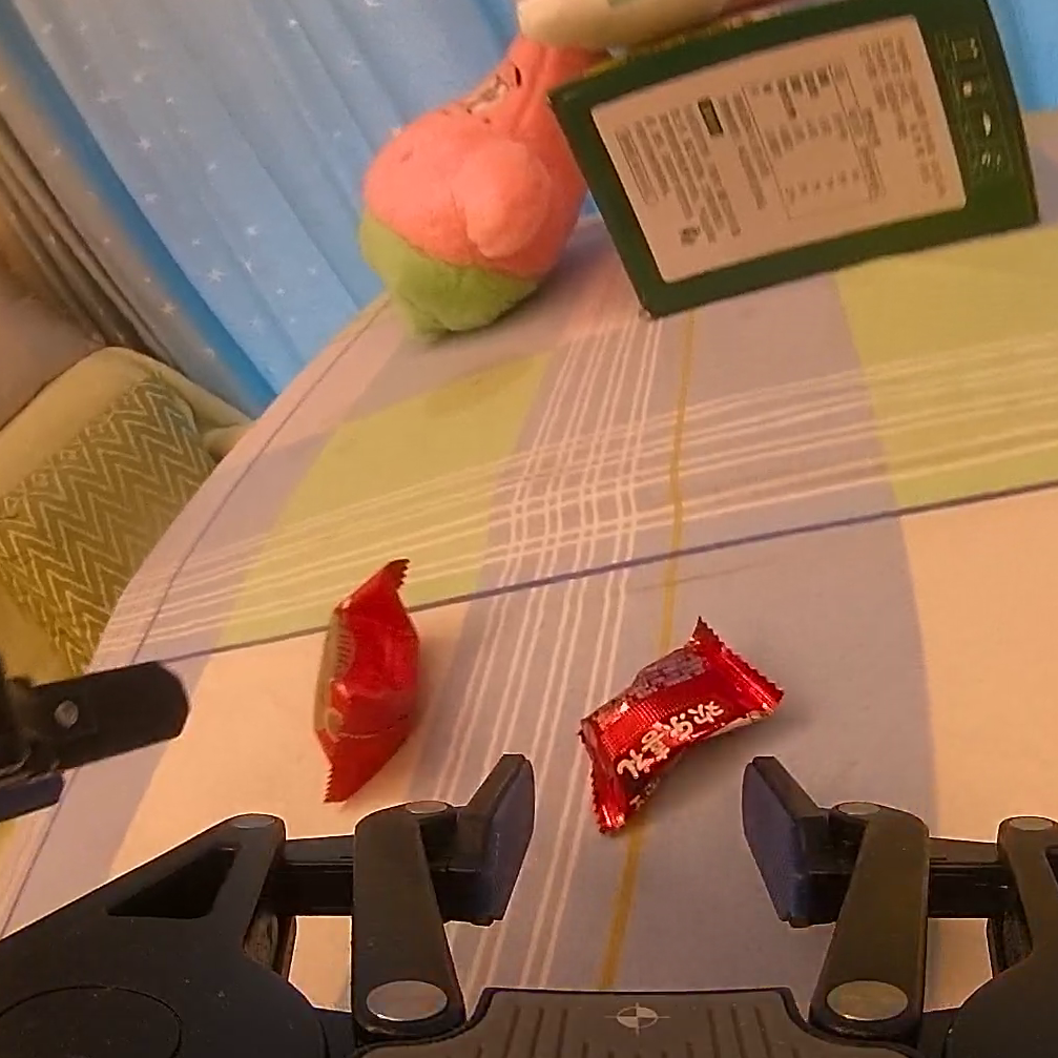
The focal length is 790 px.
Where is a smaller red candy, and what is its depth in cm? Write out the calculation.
Pixel: (676, 722)
Edges: (591, 791), (744, 659)
Apparent span = √((744 − 591)² + (791 − 659)²) = 202 px
Actual span ≈ 5.0 cm
Distance from the camera = focal length × actual span / apparent span = 790 × 5.0 / 202 = 19.6 cm
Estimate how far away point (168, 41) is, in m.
0.74
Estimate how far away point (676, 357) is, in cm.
33.6
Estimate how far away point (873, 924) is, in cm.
6.8
